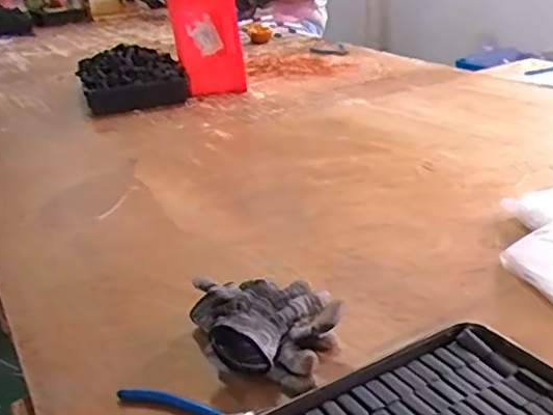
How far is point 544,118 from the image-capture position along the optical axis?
4.028 feet

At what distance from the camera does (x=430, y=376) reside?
0.563m

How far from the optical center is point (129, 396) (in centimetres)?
58.4

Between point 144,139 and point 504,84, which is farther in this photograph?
point 504,84

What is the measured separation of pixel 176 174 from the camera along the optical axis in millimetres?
1081

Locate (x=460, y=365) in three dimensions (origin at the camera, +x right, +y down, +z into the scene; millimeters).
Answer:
(164, 141, 570)

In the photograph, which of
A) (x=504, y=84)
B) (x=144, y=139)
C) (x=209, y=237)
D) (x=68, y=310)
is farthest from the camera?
(x=504, y=84)

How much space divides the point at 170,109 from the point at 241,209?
0.586 m

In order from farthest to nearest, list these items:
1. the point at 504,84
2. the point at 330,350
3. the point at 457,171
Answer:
1. the point at 504,84
2. the point at 457,171
3. the point at 330,350

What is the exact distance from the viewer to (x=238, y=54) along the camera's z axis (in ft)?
4.639

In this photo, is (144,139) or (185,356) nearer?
(185,356)

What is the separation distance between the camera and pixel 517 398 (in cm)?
52.8

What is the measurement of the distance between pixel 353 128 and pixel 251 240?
0.486 m

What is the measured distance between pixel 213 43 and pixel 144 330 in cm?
94.5

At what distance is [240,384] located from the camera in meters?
0.591

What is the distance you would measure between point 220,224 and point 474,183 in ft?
1.325

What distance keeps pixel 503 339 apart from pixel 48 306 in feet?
1.662

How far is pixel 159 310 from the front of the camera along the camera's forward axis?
0.732 metres

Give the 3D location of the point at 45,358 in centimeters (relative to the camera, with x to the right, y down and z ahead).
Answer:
(-23.8, 15.6, 67.7)

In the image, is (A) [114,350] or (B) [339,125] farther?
(B) [339,125]

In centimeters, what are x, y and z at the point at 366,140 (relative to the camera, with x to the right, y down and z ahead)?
(16.9, -12.5, 119.9)

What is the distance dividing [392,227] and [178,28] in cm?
82.4

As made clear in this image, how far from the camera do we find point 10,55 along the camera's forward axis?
216.8cm
